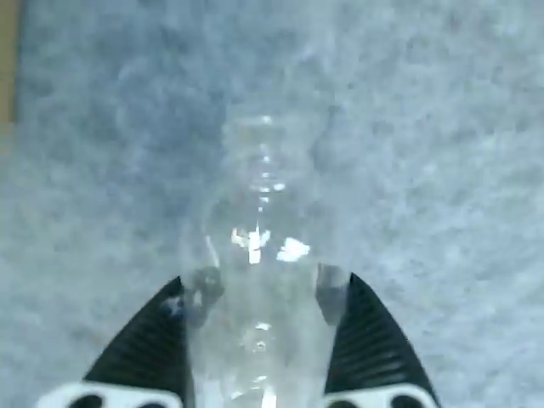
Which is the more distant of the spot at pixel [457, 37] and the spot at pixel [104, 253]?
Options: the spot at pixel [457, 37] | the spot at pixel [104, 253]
the spot at pixel [104, 253]
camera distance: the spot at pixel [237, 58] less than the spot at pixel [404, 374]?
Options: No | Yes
No
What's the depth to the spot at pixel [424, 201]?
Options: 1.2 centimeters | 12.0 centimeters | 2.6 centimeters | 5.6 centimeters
12.0 centimeters
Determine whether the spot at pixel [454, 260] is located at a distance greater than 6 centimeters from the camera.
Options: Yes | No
Yes
